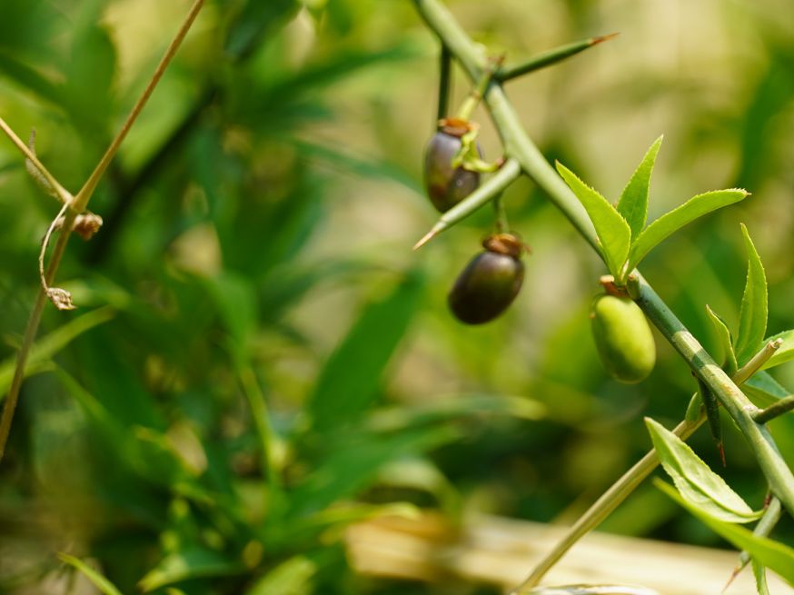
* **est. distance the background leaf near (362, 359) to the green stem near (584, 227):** 12 cm
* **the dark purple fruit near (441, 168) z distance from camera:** 19 cm
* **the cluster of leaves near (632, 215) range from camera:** 17 cm
